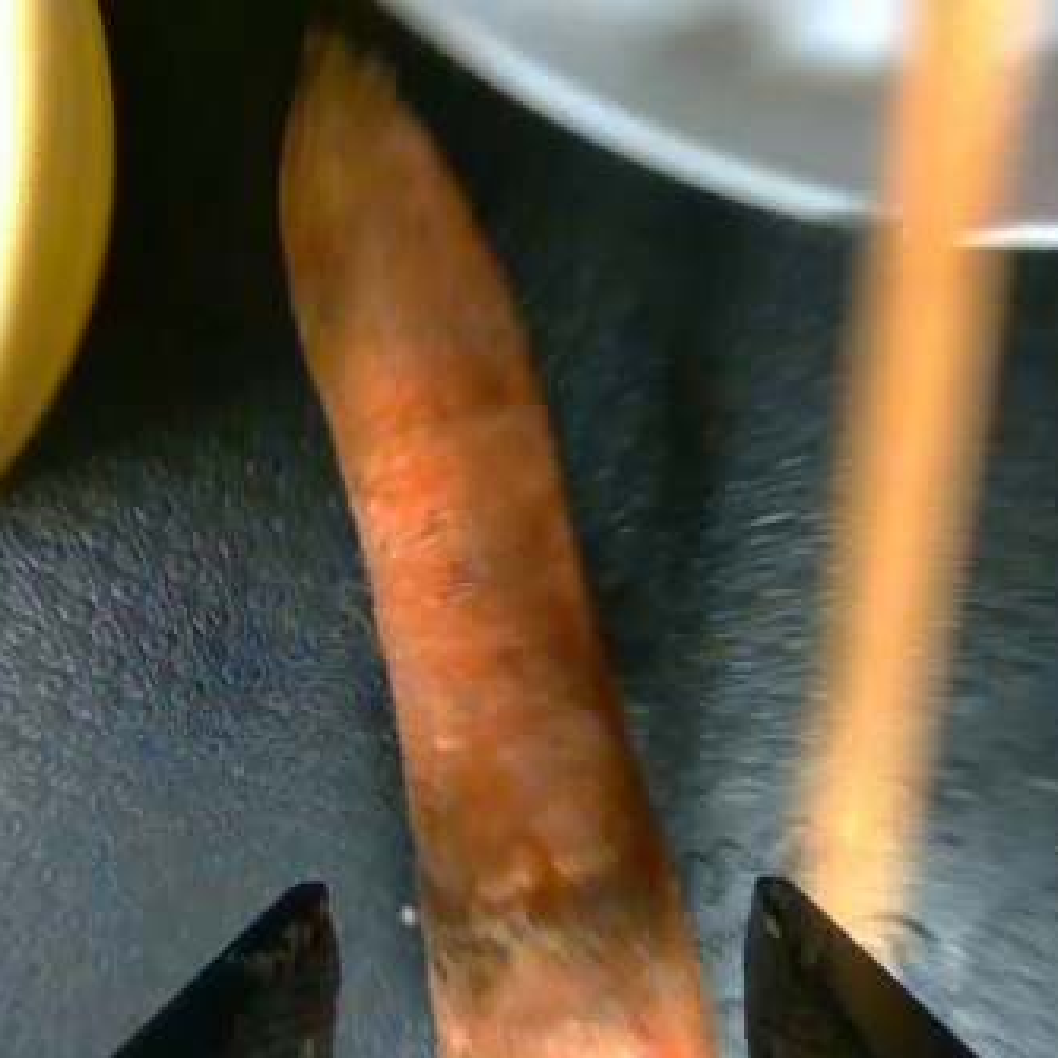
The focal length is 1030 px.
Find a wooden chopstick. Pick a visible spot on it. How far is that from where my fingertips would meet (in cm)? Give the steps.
Where the fingertips would meet: pixel (540, 936), depth ≈ 9.5 cm
Wooden chopstick: pixel (923, 318), depth ≈ 11.1 cm
Forward = object depth - fingertip depth = 11.1 - 9.5 = 1.6 cm
Right of the fingertips ≈ 4.1 cm
Down from the fingertips ≈ -6.1 cm
Distance = √(forward² + right² + down²) = √(1.6² + 4.1² + (-6.1)²) = 7.5 cm
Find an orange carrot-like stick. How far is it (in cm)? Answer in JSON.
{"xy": [571, 1034], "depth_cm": 10.0}
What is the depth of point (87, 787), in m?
0.121
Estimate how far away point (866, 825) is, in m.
0.125
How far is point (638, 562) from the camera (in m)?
0.117
